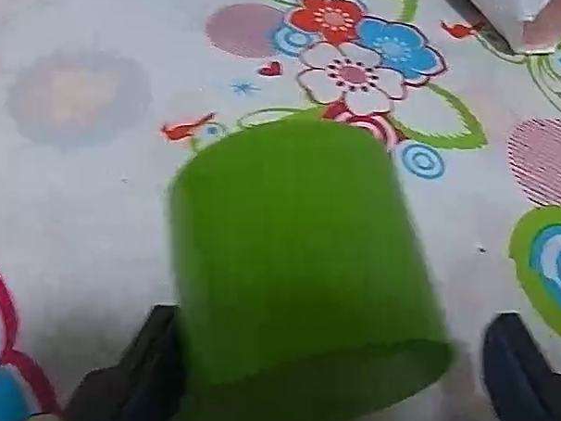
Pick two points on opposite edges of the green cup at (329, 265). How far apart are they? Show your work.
Real size ≈ 4.7 cm
Opposite edges: (179, 306), (419, 241)
Size in the image = √((419 − 179)² + (306 − 241)²) = 249 px
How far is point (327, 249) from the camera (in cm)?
9.6
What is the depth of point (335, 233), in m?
0.098
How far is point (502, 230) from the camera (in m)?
0.174
